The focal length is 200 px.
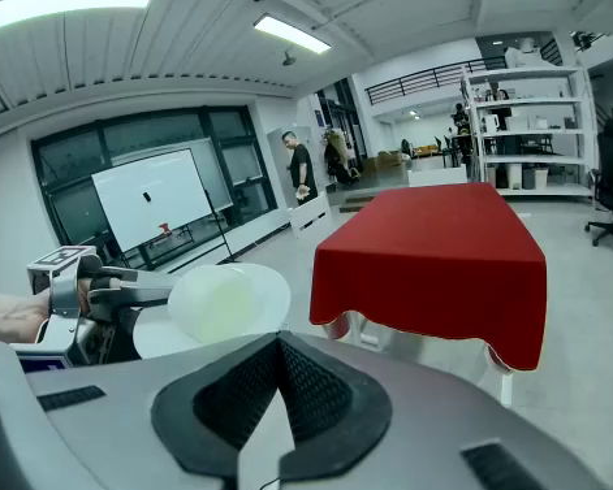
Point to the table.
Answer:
(432, 251)

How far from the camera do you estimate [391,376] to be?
2.62 inches

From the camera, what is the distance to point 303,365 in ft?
0.272

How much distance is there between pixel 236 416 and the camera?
0.219 ft

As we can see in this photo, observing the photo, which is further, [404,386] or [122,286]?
[122,286]

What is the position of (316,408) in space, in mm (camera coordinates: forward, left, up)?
(73, -7, -72)

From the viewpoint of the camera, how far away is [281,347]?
0.096m

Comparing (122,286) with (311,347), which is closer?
(311,347)

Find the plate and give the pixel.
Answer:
[217,300]

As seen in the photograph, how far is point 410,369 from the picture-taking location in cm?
7.0

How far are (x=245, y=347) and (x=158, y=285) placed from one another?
0.457 ft

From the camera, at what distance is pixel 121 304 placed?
14.6 centimetres

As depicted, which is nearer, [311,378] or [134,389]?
[134,389]

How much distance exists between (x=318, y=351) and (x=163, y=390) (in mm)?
66

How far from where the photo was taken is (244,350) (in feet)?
0.269

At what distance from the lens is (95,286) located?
0.431 ft

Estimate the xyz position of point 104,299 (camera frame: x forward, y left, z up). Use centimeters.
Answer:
(13.5, 20.1, -5.8)

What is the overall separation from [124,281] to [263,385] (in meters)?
0.177

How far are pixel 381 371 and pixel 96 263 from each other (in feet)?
0.873
